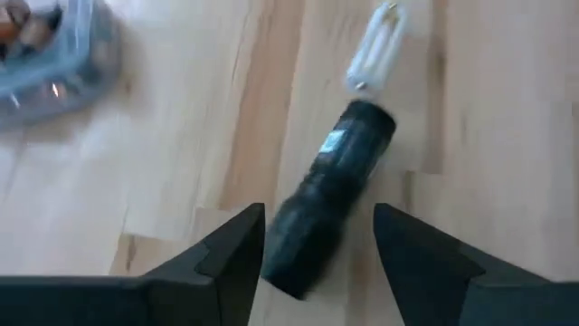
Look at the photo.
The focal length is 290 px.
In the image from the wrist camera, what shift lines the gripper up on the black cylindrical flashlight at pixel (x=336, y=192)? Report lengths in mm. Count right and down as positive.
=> (+9, -2)
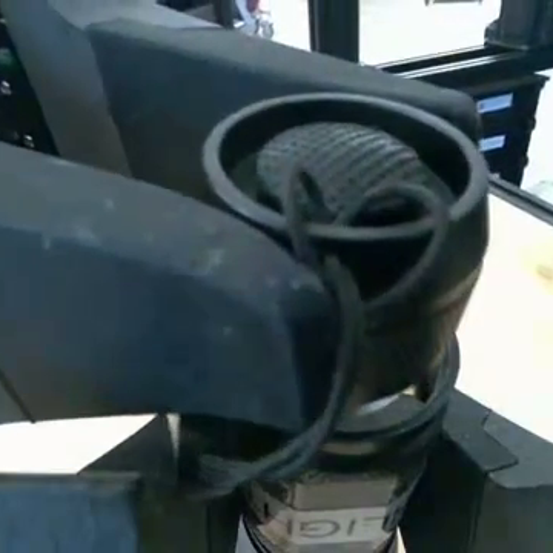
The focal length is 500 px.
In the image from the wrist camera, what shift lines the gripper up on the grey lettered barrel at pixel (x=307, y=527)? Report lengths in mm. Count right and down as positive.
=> (-4, +4)
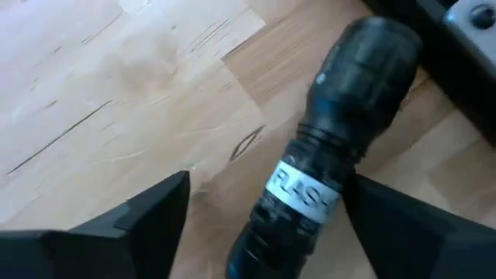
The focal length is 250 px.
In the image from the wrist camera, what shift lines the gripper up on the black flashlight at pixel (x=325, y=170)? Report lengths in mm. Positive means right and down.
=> (+16, -16)
